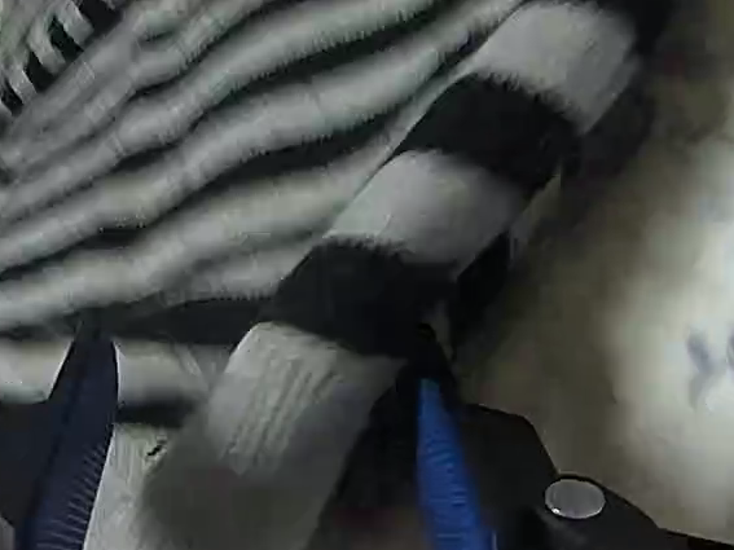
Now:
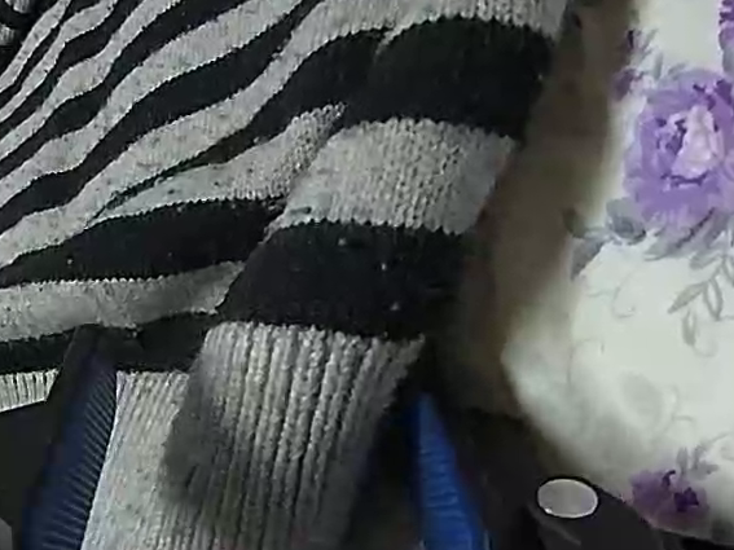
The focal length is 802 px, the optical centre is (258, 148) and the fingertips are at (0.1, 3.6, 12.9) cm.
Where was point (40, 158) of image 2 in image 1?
[105, 205]
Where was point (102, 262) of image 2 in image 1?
[184, 327]
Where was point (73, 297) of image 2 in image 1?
[149, 355]
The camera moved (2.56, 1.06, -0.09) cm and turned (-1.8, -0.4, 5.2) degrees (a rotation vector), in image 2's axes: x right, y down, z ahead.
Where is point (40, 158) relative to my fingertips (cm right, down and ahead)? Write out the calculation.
Match in image 1: (105, 205)
Lens distortion: small
Without the rotation = (105, 205) rotated by (1.8, 0.4, -5.2) degrees = (116, 193)
Disparity in x = 116 - 40 = 76 px
Pixels from centre = 116 - 258 = -142 px
Depth = (focal length * move right - pixels from centre * move ahead) / disparity = (802 * 2.56 - (-142) * (-0.09)) / 76 = (2053.12 - 12.78) / 76 = 2040.34 / 76 = 26.8 cm
Right of the camera: about -7.5 cm
Down from the camera: about 0.3 cm
From the fingertips = (right, down, depth) - fingertips = (-7.5, 0.3, 26.8) - (0.1, 3.6, 12.9) = (-7.6, -3.3, 13.9) cm
Between the fingers? no
